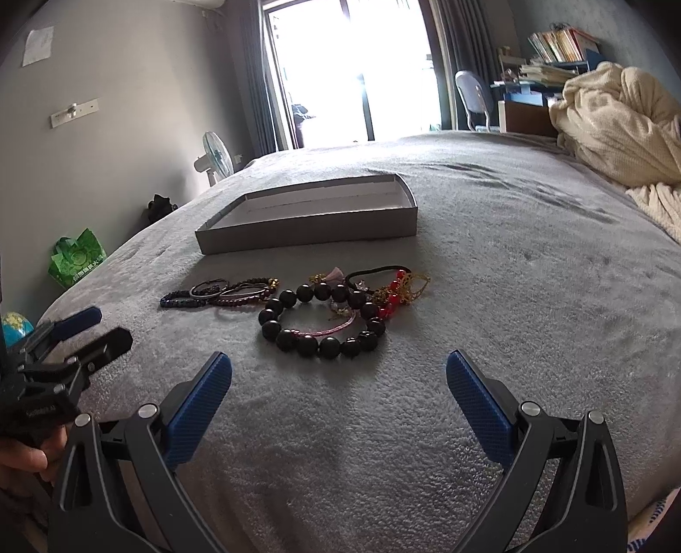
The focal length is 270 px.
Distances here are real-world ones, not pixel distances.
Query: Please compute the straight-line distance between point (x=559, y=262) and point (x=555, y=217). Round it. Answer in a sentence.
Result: Point (x=555, y=217) lies at a distance from point (x=559, y=262) of about 0.15 metres.
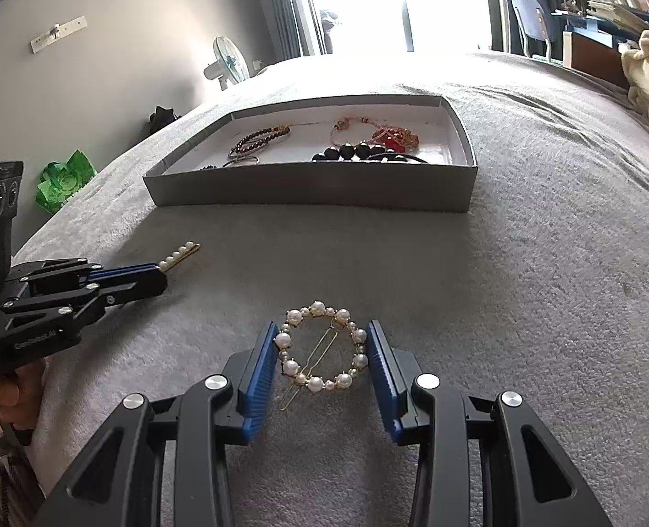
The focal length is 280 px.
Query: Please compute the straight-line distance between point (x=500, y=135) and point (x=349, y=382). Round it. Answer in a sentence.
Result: Point (x=349, y=382) lies at a distance from point (x=500, y=135) of about 0.30 metres.
